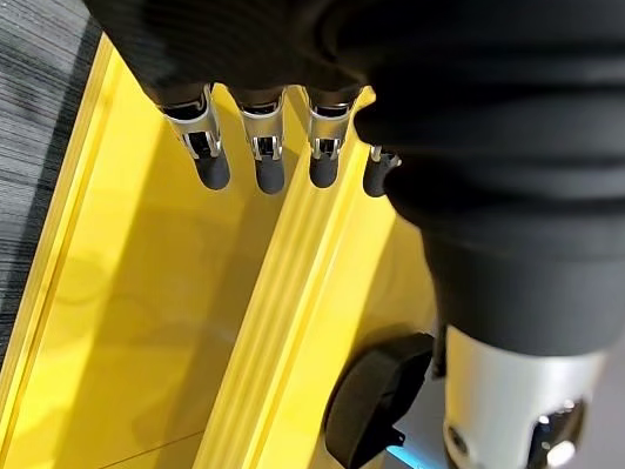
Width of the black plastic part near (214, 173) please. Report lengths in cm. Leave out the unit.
1.3

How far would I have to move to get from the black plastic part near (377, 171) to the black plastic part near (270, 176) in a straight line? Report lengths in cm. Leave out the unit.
5.1

